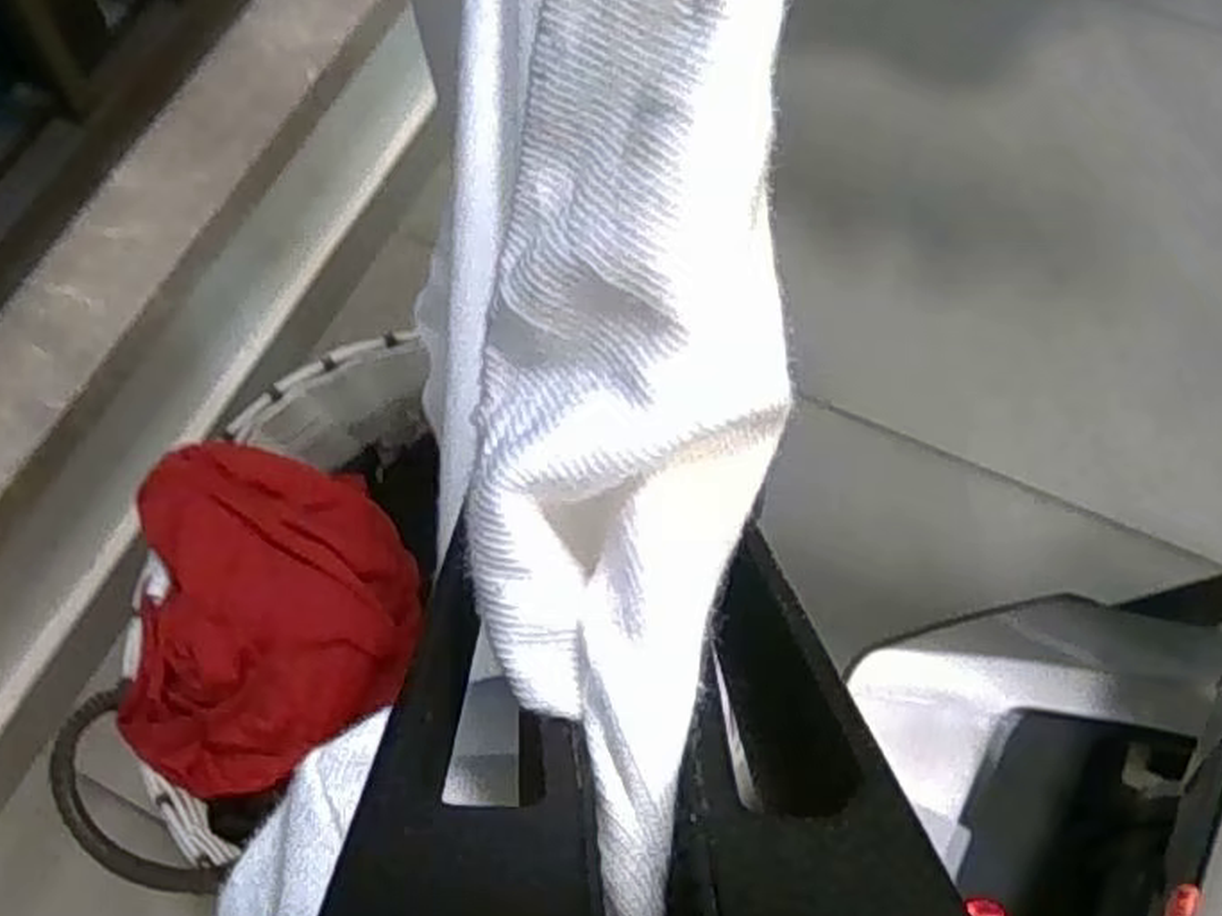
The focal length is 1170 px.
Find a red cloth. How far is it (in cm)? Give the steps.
Pixel: (280, 634)
Edge pixels: (258, 791), (288, 459)
Span in pixels = √((288 - 258)² + (791 - 459)²) = 333 px
Real span ≈ 19.4 cm
Distance from the camera = focal length · real span / span in pixels = 1170 · 19.4 / 333 = 68.2 cm
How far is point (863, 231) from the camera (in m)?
1.165
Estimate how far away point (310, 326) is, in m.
1.123
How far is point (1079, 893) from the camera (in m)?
0.680
